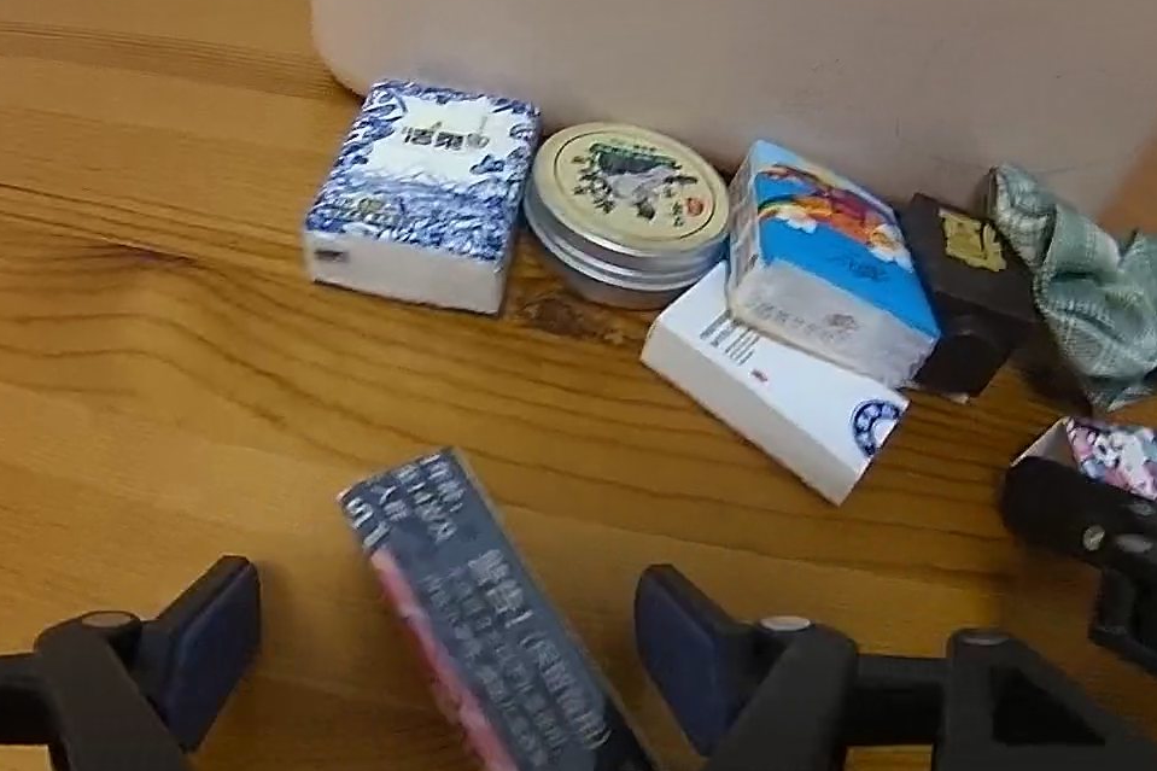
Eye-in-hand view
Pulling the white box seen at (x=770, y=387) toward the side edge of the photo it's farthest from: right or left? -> left
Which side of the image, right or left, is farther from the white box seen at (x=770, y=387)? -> left
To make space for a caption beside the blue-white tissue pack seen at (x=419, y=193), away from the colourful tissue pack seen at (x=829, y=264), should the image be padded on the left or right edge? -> left
